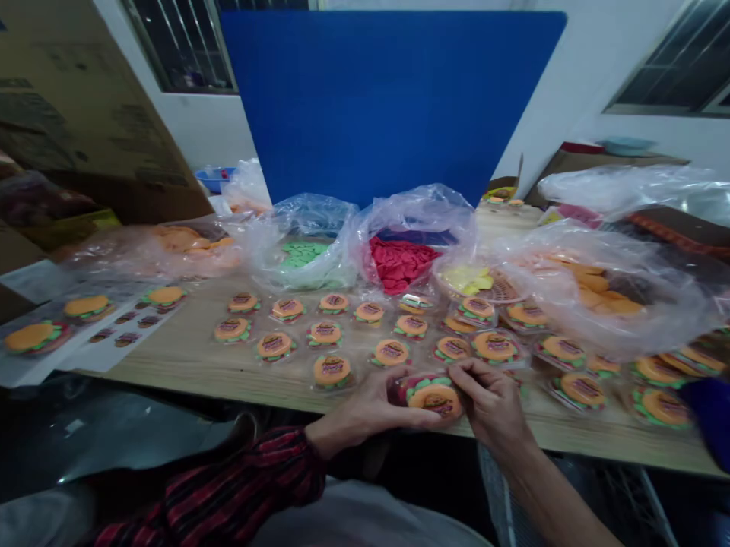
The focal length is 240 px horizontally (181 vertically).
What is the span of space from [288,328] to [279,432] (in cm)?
24.8

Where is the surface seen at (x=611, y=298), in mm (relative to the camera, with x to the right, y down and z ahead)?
(586, 78, 573)

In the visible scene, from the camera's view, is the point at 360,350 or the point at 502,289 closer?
the point at 360,350

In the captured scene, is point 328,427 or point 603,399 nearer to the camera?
point 328,427

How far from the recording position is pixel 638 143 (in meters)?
1.403

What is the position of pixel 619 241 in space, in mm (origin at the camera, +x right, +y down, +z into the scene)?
(536, -89, 508)

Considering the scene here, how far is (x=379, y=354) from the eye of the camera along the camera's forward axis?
0.413 meters

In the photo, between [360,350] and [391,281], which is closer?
[360,350]

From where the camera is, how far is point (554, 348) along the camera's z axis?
41.4cm

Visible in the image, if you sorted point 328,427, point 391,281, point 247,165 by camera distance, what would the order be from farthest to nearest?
point 247,165 > point 391,281 > point 328,427

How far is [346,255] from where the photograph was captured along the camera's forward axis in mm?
547

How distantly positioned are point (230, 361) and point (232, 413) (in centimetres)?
79.5

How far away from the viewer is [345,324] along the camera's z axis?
0.492 m

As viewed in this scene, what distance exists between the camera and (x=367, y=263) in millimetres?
545

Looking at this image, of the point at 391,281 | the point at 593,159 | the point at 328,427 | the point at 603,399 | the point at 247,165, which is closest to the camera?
the point at 328,427

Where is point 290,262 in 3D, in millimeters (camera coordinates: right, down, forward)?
(-209, -43, 664)

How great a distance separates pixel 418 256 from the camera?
0.634 m

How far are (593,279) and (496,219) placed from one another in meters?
0.659

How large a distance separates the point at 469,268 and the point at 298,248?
18.94 inches

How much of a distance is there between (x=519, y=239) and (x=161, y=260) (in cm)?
86.4

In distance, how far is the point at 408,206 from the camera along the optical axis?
1.518ft

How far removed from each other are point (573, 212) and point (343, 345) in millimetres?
974

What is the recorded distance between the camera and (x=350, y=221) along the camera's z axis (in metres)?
0.538
